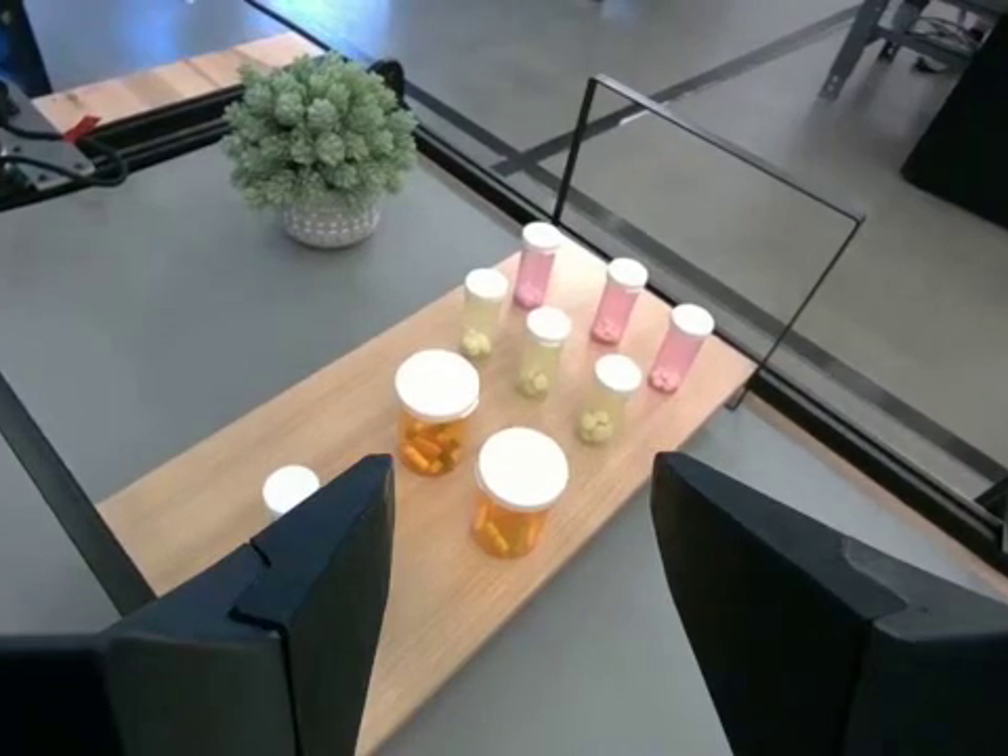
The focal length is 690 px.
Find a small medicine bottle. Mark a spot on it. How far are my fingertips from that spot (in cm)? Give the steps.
Where the fingertips would meet: at (542, 495), depth ≈ 10.9 cm
Small medicine bottle: at (523, 460), depth ≈ 34.0 cm
Forward = object depth - fingertip depth = 34.0 - 10.9 = 23.1 cm
Right of the fingertips ≈ 1.3 cm
Down from the fingertips ≈ 2.2 cm
Total distance = √(forward² + right² + down²) = √(23.1² + 1.3² + 2.2²) = 23.2 cm
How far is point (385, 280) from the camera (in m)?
0.57
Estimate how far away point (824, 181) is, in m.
2.31
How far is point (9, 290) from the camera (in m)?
0.52
